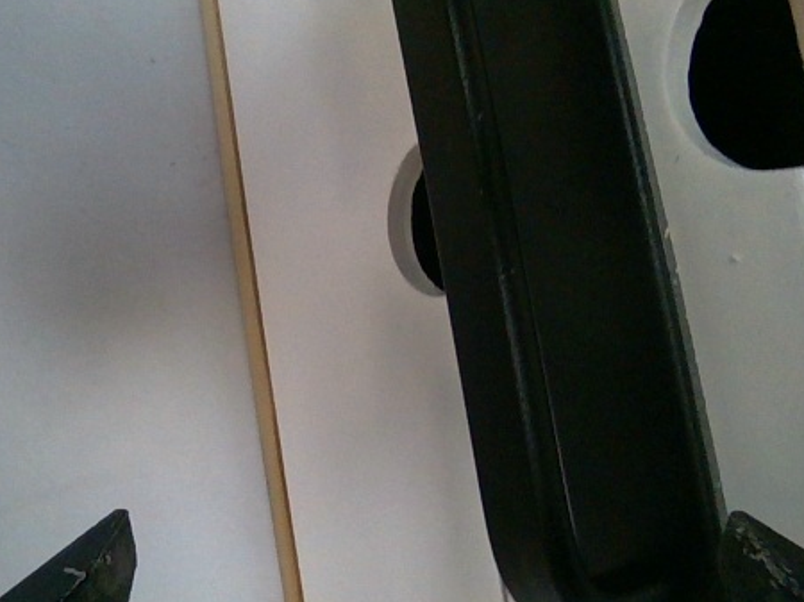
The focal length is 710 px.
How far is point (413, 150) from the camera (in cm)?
17.2
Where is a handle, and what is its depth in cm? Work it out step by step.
Position in the image: (588, 434)
Opposite edges: (456, 344), (677, 304)
Size in the image = sqrt((677 - 456)^2 + (344 - 304)^2) = 225 px
Real size: about 3.9 cm
Distance from the camera = focal length * real size / size in the image = 710 * 3.9 / 225 = 12.3 cm
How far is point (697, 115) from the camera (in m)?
0.119
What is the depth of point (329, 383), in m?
0.217
